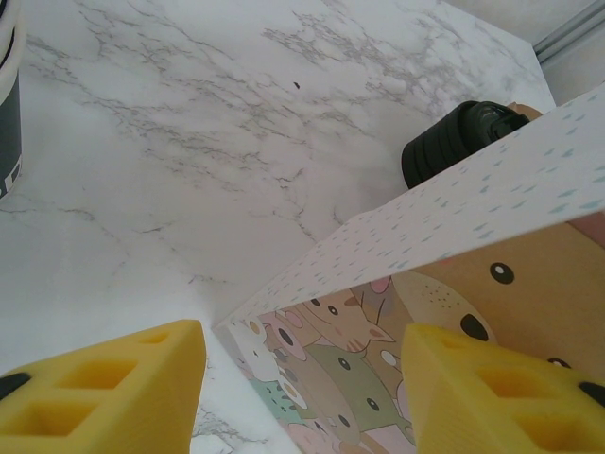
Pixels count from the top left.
What's the distance from my viewpoint to point column 81, row 151 in inches? Leave out the unit.
Answer:
8.9
What's the distance from my viewpoint to point column 416, row 106 in inches? Leave out the unit.
Answer:
16.4
What's the distance from my viewpoint to point column 372, row 292 in inches? Leave out the unit.
Answer:
4.2
What's the distance from my viewpoint to point column 240, row 17 in inches? Leave out the unit.
Answer:
12.9
What's the distance from my viewpoint to point column 20, row 288 in inches? Leave out the unit.
Answer:
7.4
What's the distance from my viewpoint to point column 575, row 55 in inches? Leave out the unit.
Answer:
26.3
What's the camera's distance to point column 400, row 268 in inches? Leave out the unit.
Answer:
3.9
How far do you reckon point column 372, row 292 is from point column 416, row 106 in inches? Leave out the unit.
Answer:
14.3
